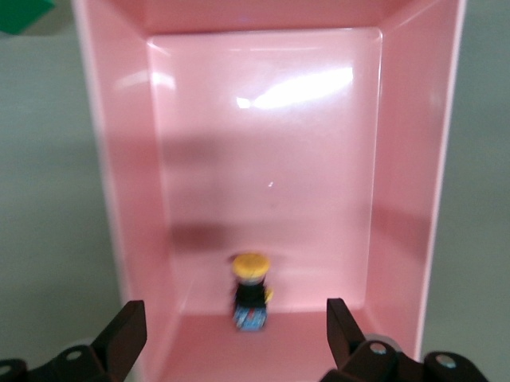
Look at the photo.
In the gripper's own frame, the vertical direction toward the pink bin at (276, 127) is up.
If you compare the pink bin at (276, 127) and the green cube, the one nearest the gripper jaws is the pink bin.
